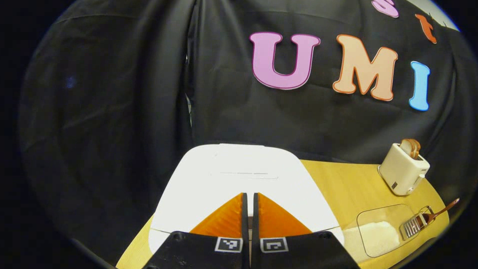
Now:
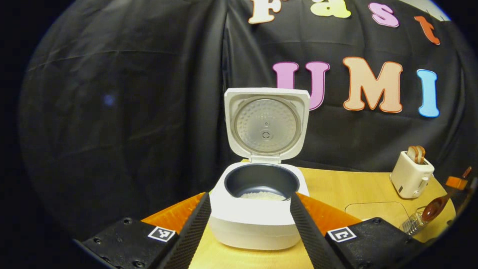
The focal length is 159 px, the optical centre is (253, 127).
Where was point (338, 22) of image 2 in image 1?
[335, 0]
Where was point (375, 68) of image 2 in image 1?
[370, 51]
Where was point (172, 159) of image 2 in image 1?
[122, 151]
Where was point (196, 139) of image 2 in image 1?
[150, 123]
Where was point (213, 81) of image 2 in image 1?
[175, 49]
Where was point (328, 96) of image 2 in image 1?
[315, 74]
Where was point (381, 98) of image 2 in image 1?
[374, 83]
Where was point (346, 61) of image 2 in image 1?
[340, 38]
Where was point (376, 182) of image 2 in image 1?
[366, 177]
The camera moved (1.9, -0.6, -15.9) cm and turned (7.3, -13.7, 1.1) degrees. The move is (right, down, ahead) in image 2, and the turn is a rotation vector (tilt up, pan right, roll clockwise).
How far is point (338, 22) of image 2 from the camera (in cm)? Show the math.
Same point in image 1: (335, 0)
Lens distortion: too large to triangulate
Depth by eye: about 54.6 cm
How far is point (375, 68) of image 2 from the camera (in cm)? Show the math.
Same point in image 1: (370, 51)
Lens distortion: too large to triangulate
Depth by eye: about 53.4 cm
